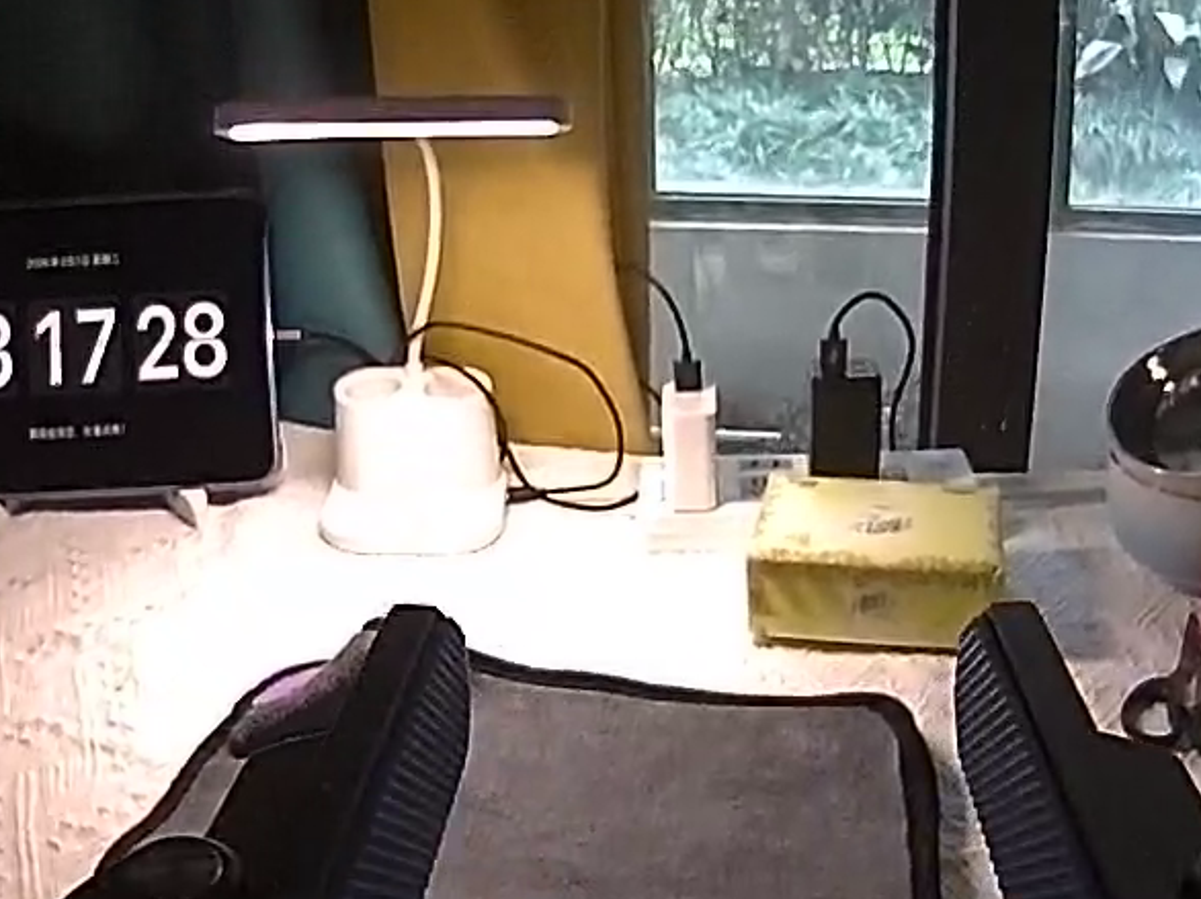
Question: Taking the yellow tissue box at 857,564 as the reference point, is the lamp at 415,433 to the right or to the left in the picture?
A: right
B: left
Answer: B

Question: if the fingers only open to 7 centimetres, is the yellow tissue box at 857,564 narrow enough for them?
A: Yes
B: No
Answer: B

